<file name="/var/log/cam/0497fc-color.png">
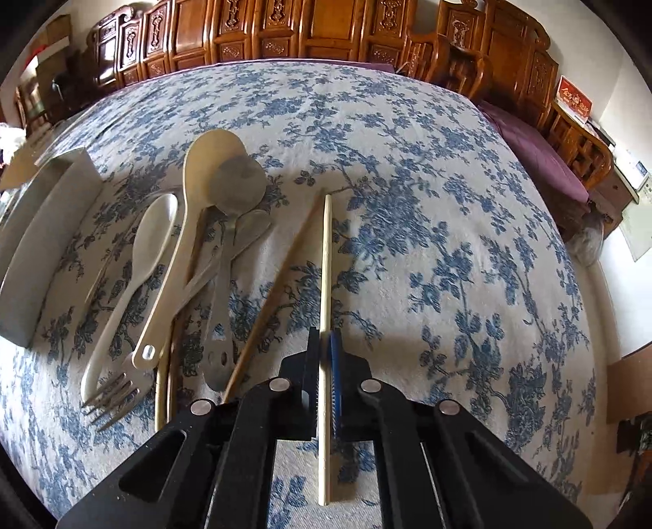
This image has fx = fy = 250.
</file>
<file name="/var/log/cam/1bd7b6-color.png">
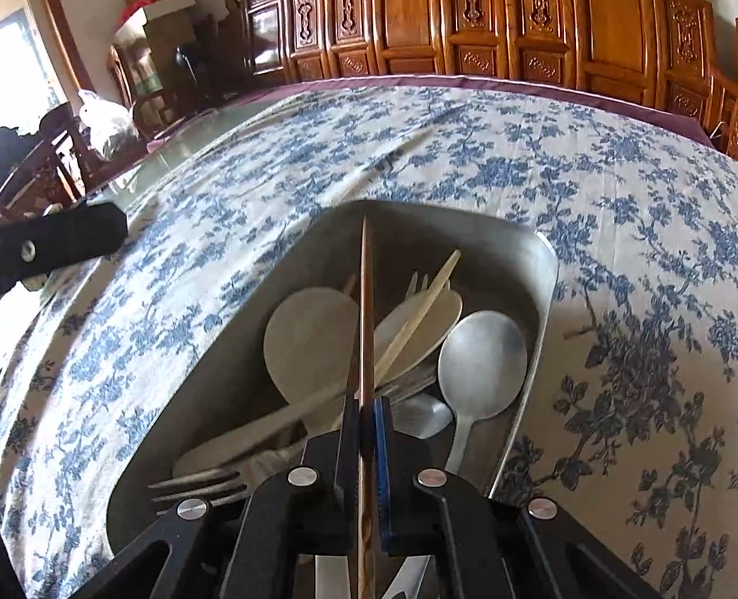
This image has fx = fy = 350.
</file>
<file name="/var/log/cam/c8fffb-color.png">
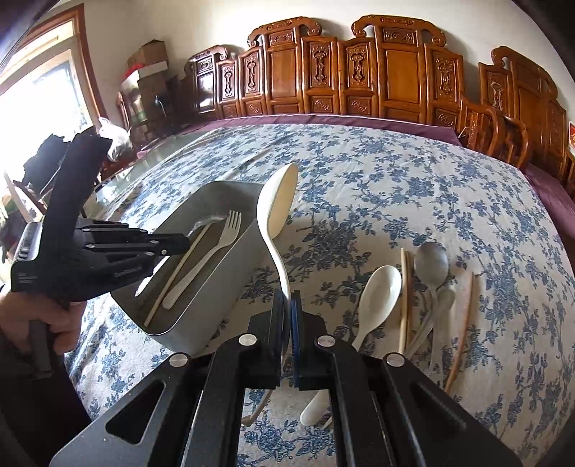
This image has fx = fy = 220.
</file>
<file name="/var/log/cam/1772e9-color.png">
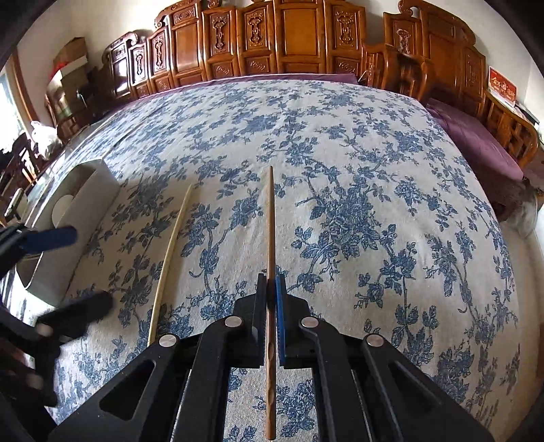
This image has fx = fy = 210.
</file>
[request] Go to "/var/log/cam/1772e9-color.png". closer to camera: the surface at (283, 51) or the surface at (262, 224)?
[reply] the surface at (262, 224)
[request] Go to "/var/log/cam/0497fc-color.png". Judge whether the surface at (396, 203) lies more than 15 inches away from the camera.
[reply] no
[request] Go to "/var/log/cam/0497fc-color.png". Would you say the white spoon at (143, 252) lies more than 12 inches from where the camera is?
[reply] no
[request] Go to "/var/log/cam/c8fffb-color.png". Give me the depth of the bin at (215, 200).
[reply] about 11.9 inches
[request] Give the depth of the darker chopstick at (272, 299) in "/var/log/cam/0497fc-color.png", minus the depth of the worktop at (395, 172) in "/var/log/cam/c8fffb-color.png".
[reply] -8.0 inches
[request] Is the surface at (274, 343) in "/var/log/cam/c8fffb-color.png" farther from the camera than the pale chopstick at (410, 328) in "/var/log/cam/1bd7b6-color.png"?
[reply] no
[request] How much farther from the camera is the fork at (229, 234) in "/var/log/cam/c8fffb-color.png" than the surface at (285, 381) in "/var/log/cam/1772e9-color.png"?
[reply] 6.7 inches
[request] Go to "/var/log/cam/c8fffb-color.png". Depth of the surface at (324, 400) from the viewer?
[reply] about 5.4 inches
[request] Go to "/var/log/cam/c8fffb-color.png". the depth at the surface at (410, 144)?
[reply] about 16.7 inches
